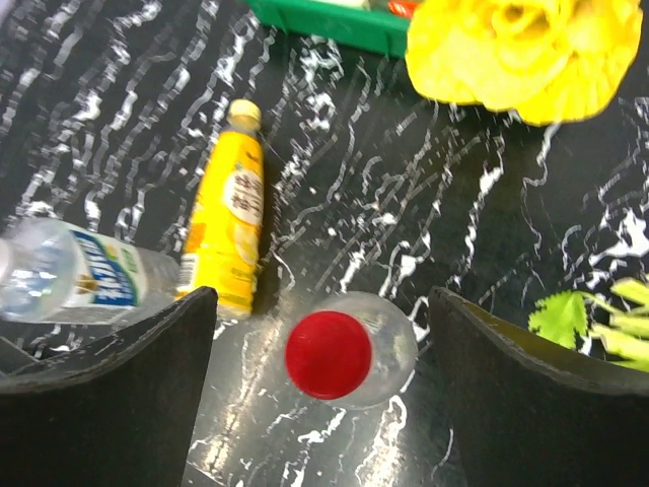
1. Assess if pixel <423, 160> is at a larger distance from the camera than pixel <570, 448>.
Yes
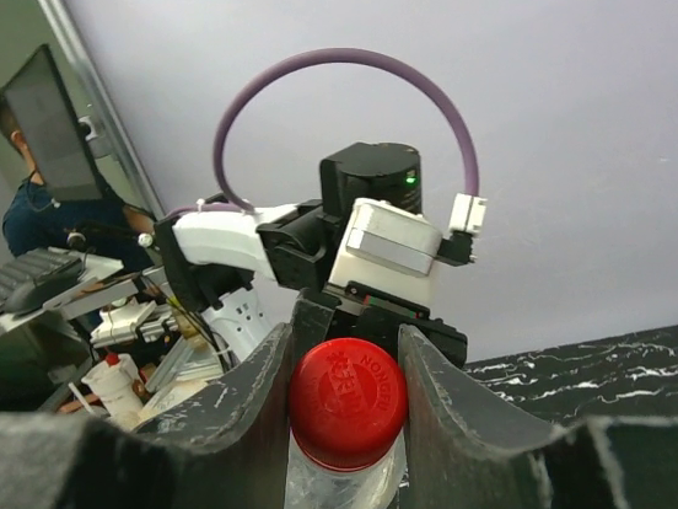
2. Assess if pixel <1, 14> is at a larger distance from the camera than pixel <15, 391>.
No
